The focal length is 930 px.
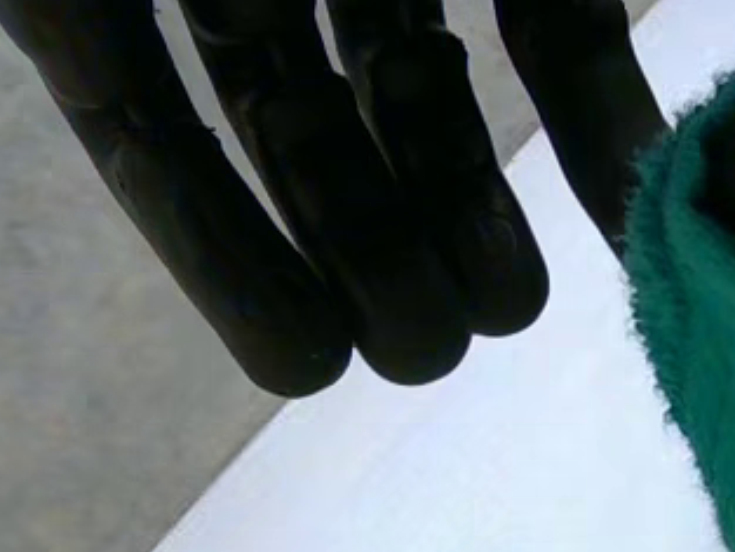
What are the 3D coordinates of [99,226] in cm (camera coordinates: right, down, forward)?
(-17.3, -3.0, 65.0)

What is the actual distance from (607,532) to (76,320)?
1.338 feet

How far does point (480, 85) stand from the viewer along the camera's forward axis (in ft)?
2.549

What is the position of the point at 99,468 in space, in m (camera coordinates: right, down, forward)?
(-0.184, 0.135, 0.665)

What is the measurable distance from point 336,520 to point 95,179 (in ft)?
0.913

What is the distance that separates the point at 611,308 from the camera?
1.690 feet

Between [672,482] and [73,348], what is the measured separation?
42.8 centimetres

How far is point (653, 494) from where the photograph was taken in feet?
1.231

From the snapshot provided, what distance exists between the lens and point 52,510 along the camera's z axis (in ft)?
2.147

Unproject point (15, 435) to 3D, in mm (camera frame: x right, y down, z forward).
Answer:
(-229, 107, 640)

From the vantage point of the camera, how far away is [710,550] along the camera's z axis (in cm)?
33.1

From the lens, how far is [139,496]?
679 mm

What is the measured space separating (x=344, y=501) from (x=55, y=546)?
0.233 m

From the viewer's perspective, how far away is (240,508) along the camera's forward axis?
2.091 ft

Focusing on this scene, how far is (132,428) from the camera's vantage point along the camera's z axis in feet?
2.208

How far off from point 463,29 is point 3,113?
1.136 ft

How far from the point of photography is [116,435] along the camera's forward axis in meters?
0.667

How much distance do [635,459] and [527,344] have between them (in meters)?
0.155
